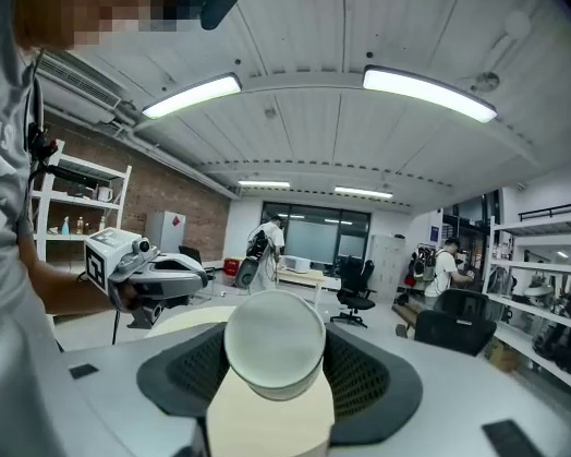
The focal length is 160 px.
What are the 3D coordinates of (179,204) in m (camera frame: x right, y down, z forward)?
(-2.529, -0.616, 3.531)

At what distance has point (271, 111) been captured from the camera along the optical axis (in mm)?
1994

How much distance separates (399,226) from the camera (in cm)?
471.1

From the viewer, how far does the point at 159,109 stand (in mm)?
1360

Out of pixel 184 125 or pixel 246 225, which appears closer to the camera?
pixel 184 125

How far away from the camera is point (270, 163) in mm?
3558

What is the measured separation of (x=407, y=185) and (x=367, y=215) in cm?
218.4

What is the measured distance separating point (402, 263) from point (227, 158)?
5538mm

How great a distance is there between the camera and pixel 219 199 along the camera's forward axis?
203.51 inches

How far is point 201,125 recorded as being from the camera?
90.82 inches

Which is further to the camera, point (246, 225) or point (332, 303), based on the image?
point (246, 225)

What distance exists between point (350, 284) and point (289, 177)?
9.902 ft

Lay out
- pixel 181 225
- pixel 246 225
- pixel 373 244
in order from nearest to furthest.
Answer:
pixel 181 225
pixel 373 244
pixel 246 225

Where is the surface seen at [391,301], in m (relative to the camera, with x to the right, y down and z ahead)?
(3.159, 2.078, 4.165)

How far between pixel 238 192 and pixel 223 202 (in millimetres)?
593

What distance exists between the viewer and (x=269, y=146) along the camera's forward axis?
291.6 centimetres

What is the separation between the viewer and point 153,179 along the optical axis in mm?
2745

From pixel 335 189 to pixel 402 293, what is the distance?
3.682m

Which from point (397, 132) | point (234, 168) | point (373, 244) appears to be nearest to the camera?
point (397, 132)

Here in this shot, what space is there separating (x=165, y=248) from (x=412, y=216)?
6.586 meters

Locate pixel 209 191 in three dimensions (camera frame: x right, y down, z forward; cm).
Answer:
(-224.9, -114.0, 464.5)

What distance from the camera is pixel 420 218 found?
4585mm

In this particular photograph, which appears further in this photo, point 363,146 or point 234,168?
point 234,168
